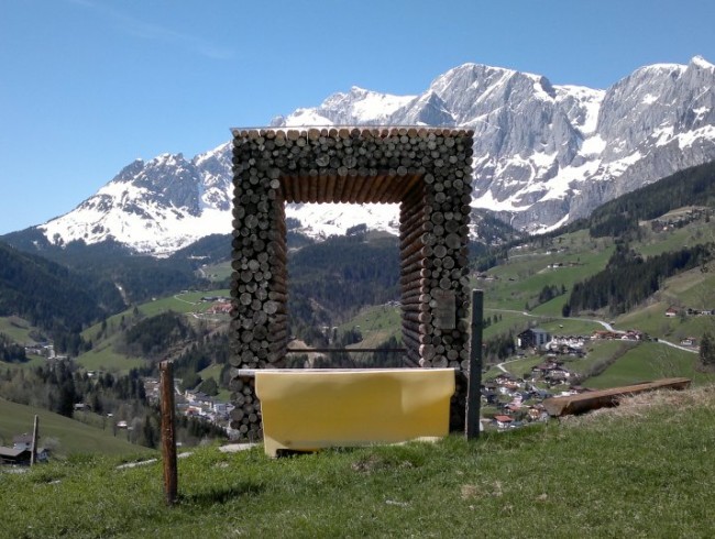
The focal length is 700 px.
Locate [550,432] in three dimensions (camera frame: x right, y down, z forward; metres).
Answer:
(3.44, 2.91, 12.51)

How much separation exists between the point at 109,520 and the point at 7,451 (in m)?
39.3

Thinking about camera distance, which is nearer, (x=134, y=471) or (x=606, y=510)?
(x=606, y=510)

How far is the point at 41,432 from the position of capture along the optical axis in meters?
78.4

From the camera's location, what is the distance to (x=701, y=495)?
8.18 meters

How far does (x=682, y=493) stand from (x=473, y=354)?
4.87 meters

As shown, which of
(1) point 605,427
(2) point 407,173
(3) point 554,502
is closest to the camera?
(3) point 554,502

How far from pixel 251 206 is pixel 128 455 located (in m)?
6.04

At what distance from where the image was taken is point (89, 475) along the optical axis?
503 inches

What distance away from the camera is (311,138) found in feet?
52.7

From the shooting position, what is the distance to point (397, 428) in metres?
12.8

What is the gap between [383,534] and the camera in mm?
8102

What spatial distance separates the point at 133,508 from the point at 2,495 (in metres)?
3.17

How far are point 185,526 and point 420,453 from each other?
161 inches

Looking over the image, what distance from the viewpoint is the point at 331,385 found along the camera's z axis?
12.6 metres

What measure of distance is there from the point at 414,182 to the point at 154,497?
9.69 meters

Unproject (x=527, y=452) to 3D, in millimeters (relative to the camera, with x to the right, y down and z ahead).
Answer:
(2708, 2919, 11195)

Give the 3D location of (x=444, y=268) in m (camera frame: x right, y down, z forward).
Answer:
(2.02, -0.01, 16.20)

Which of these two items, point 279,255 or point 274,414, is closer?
point 274,414

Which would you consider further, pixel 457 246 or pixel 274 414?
pixel 457 246

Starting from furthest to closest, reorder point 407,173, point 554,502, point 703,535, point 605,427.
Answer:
point 407,173 → point 605,427 → point 554,502 → point 703,535

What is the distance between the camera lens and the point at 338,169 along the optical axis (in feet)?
52.7

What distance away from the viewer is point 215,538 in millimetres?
8500
